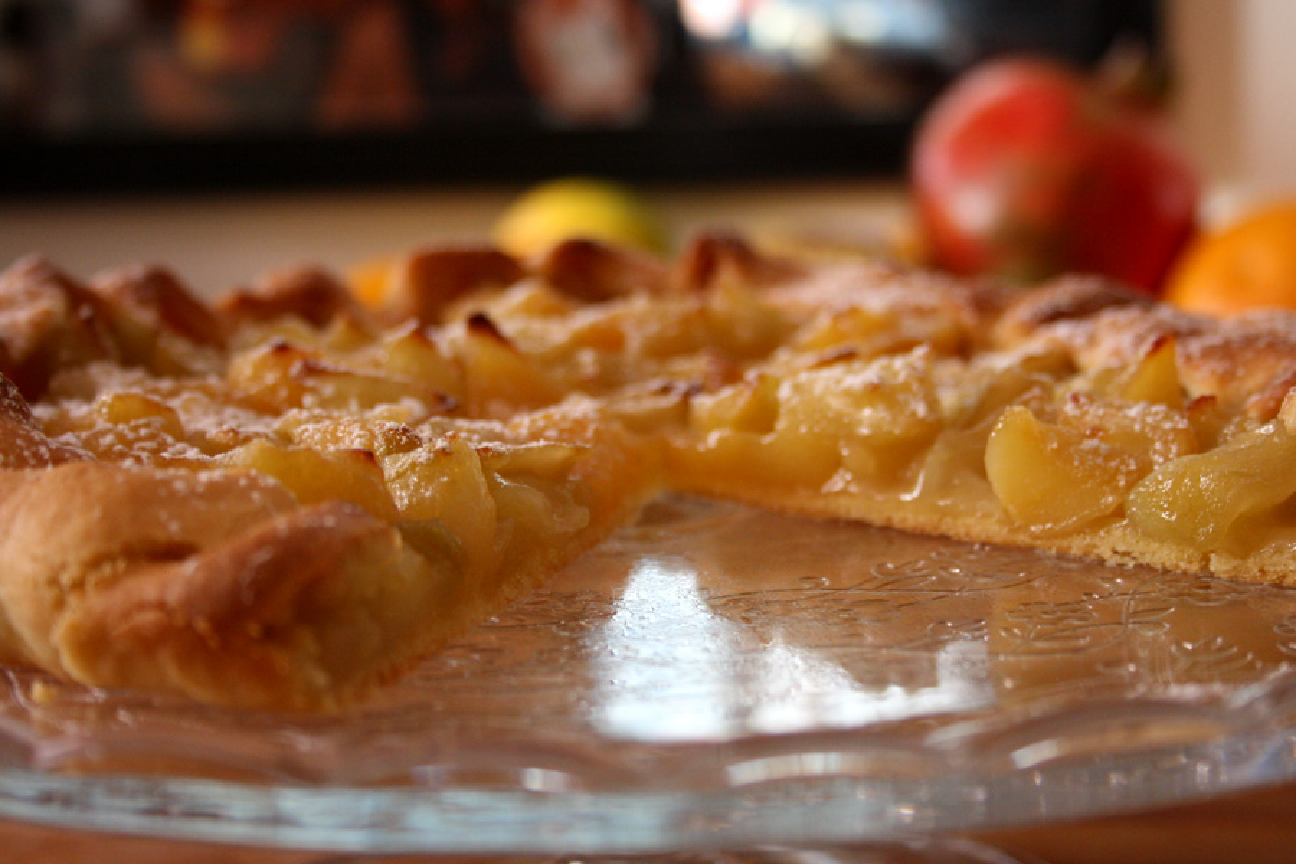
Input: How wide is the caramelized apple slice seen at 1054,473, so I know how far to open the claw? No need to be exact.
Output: 2 cm, roughly.
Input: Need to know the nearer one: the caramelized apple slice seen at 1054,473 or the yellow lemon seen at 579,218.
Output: Going with the caramelized apple slice.
